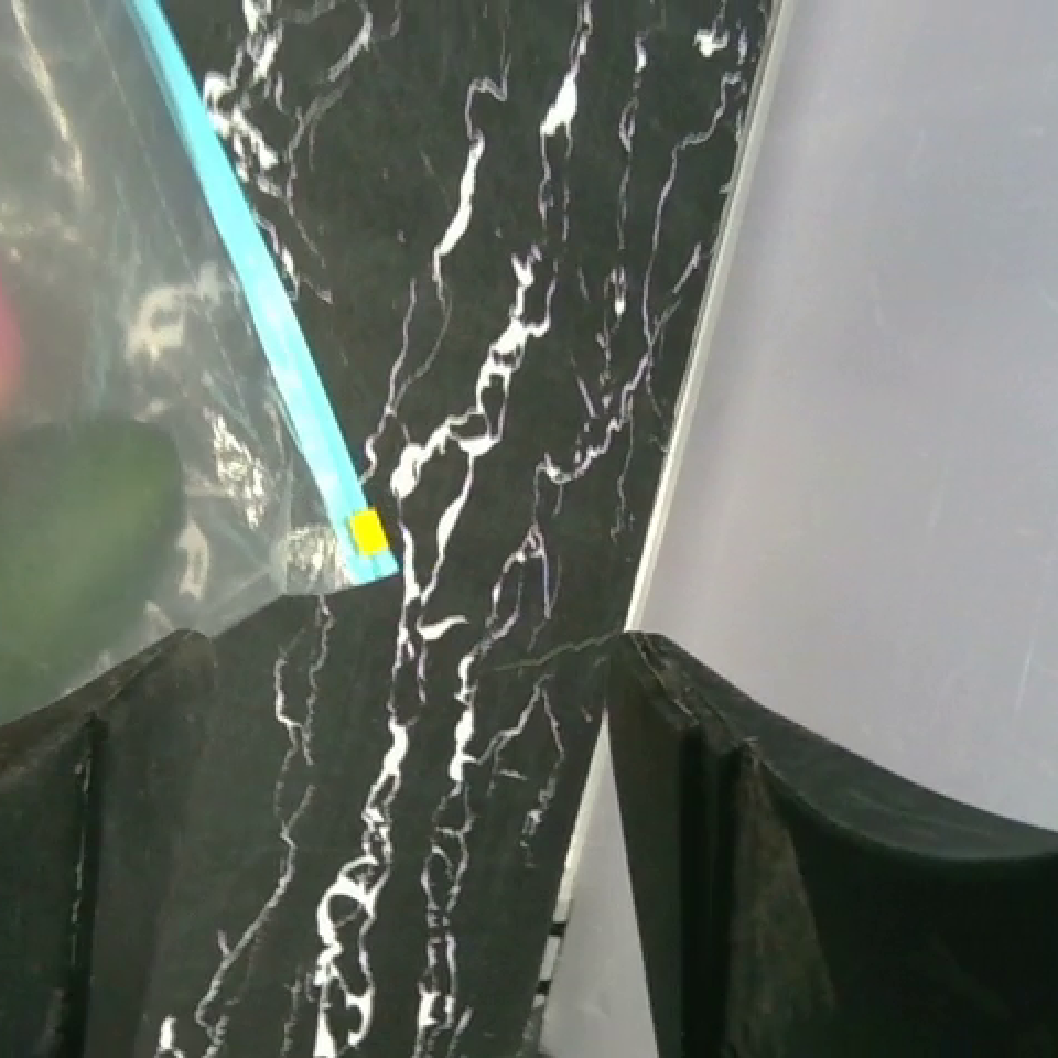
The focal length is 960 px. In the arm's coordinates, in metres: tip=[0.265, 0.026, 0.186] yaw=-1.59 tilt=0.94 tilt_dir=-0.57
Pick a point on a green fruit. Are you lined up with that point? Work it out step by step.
Green fruit: at (54, 523)
Going straight down, the gripper lands at: (89, 542)
Gap right in the picture: about -0.010 m
Gap up in the picture: about 0.007 m
Picture right, in the arm's axes = (cos(yaw), sin(yaw)) = (cos(-1.59), sin(-1.59)) = (-0.019, -1.000)
Picture up, in the arm's axes = (-sin(yaw), cos(yaw)) = (1.000, -0.019)
Move = gap right * picture right + gap up * picture up = -0.010 * (-0.019, -1.000) + 0.007 * (1.000, -0.019) = (0.007, 0.010) m
Goal = tip + move = (0.265, 0.026) + (0.007, 0.010) = (0.272, 0.036) m
Length of the move = sqrt(0.007^2 + 0.010^2) = 0.012 m
Lined up (within 0.02 m)? 0.012 < 0.02, so yes
